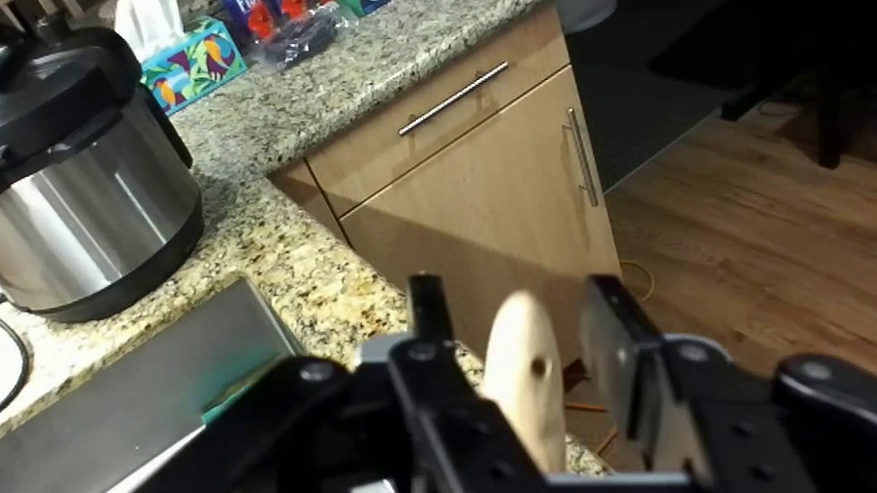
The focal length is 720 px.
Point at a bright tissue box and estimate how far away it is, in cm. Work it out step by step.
Pixel: (200, 64)
Edges: (178, 44), (208, 93)
Size in pixels = √((208 - 178)² + (93 - 44)²) = 57 px
Real size ≈ 8.9 cm
Distance from the camera = focal length · real size / size in pixels = 720 · 8.9 / 57 = 112.4 cm
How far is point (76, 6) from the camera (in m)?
2.021
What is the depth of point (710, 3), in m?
2.431
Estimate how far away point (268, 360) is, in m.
0.827
